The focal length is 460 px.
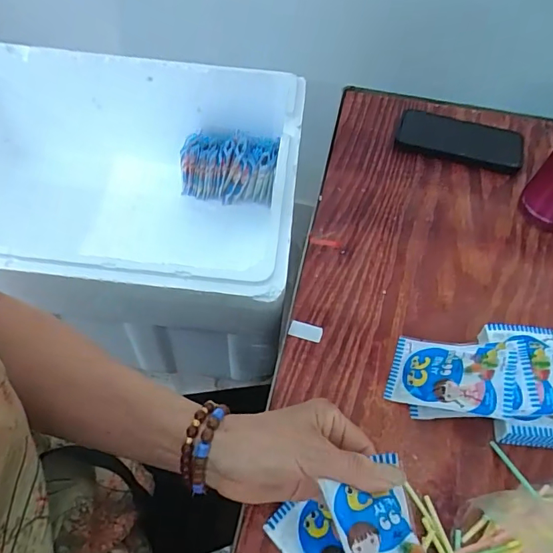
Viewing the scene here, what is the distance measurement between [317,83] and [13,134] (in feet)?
1.920

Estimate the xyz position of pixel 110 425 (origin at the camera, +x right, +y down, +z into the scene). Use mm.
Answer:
(-114, 102, 314)

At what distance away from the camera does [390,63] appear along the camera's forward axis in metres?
0.838

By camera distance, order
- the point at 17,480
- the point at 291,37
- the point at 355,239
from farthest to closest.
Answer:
the point at 291,37
the point at 355,239
the point at 17,480

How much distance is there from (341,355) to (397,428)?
8.4cm

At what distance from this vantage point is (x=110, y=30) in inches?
36.55

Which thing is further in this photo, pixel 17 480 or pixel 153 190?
pixel 153 190

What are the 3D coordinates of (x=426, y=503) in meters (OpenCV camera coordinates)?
(0.120, 0.182, 0.368)

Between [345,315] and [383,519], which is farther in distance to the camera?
[345,315]

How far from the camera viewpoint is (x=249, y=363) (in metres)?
0.583

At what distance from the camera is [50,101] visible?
0.770 meters

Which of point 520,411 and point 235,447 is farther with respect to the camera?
point 520,411

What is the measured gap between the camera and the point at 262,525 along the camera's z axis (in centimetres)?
35.7

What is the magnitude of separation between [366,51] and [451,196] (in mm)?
367

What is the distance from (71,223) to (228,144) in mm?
341

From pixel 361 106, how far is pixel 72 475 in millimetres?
603

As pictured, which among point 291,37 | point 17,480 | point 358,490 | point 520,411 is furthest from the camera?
point 291,37

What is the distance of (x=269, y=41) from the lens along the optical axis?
0.854 m

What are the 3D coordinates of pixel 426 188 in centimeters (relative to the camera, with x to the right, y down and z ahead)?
(19.5, -11.4, 59.4)

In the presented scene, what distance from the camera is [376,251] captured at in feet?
1.733

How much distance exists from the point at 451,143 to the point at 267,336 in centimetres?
36.6

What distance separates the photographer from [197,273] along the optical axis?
473 mm

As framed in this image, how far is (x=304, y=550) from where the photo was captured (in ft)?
1.136
